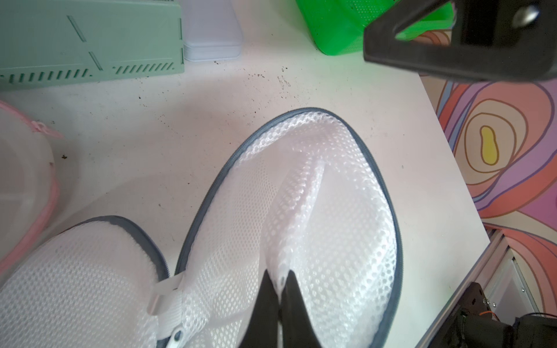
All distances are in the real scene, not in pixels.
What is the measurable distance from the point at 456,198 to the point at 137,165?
0.62 meters

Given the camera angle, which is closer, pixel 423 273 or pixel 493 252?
pixel 423 273

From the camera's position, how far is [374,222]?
114 millimetres

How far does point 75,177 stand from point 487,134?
78.0 centimetres

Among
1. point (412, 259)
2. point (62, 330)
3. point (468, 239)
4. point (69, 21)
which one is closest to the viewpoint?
point (62, 330)

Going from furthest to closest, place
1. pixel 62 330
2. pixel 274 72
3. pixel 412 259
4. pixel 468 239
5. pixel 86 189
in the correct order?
pixel 468 239 → pixel 412 259 → pixel 274 72 → pixel 86 189 → pixel 62 330

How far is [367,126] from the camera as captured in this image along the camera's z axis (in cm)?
38.0

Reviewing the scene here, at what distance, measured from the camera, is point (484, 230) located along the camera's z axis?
1.551ft

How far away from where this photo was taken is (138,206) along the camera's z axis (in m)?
0.20

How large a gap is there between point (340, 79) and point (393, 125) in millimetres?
151

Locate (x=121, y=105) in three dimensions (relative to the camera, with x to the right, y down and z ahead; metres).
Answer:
(-0.176, -0.069, 0.216)

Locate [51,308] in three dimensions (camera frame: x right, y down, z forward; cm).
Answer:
(-14.8, 8.3, 12.6)

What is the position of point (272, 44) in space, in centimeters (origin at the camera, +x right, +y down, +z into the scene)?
(-1.1, -19.9, 32.6)

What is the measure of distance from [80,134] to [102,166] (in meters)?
0.04

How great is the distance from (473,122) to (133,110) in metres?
0.72

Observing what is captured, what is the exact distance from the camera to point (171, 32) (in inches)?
7.59

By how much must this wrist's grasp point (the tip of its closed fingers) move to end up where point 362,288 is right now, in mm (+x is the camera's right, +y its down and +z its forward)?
(43, 8, 7)

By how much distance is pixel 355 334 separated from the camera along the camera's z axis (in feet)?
0.34

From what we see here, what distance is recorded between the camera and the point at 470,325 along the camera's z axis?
338 mm

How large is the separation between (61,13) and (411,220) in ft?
1.69

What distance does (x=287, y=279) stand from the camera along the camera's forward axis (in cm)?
8.3

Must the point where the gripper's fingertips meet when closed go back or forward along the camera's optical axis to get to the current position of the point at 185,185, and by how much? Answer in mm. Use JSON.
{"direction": "forward", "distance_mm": 131}

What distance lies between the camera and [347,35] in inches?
12.41

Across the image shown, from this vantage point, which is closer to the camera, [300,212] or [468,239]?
[300,212]

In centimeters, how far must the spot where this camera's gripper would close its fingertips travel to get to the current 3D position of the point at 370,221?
6.1

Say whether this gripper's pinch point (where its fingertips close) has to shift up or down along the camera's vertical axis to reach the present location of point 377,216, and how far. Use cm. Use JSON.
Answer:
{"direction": "up", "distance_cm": 2.5}

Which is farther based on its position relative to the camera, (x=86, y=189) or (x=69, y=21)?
(x=86, y=189)
